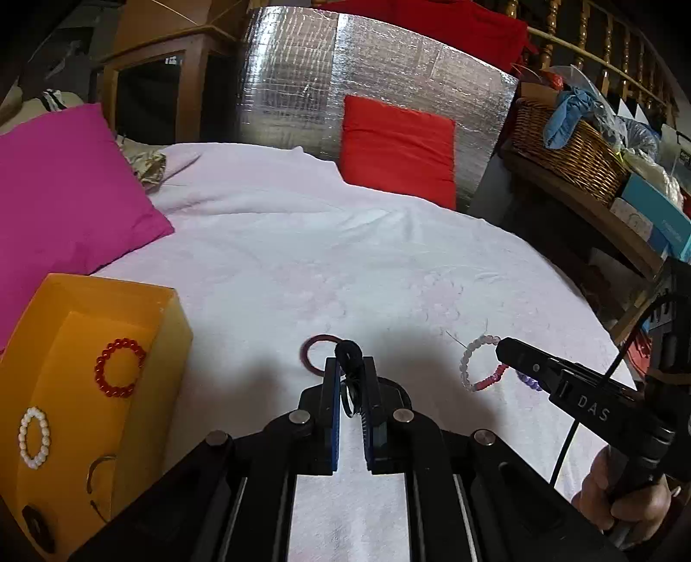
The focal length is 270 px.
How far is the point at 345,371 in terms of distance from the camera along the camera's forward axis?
0.397 ft

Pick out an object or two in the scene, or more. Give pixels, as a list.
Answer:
- black elastic hair tie (349, 351)
- open yellow box (93, 303)

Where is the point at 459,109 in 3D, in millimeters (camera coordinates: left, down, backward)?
(-425, -698, -738)

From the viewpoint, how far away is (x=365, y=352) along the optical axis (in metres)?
0.262

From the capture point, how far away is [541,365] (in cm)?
13.4

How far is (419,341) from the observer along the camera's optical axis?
11.28 inches

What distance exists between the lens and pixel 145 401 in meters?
0.127

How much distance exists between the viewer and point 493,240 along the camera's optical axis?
1.969 ft

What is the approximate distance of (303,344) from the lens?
254 mm

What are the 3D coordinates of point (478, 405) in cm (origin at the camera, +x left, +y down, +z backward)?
(-13.7, 11.1, -23.2)

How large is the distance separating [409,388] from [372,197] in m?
0.467

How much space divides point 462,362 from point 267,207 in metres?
0.414

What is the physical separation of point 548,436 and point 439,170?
2.636 ft

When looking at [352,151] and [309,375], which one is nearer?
[309,375]

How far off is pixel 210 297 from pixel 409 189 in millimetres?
664

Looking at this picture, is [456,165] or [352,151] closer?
[352,151]

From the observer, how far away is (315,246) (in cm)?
39.0

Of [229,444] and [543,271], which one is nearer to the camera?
[229,444]
